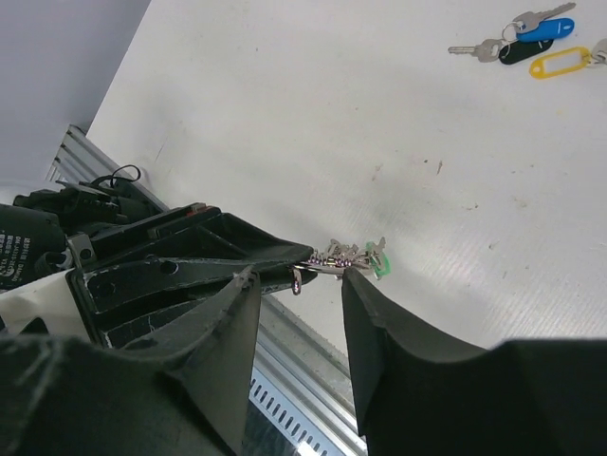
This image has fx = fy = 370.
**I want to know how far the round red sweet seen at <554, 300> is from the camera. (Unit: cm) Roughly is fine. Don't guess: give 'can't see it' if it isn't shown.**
can't see it

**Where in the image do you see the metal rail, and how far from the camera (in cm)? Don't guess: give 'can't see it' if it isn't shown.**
<284, 356>, 46cm

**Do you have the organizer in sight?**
No

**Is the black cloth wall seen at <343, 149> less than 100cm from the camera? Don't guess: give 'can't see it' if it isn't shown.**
can't see it

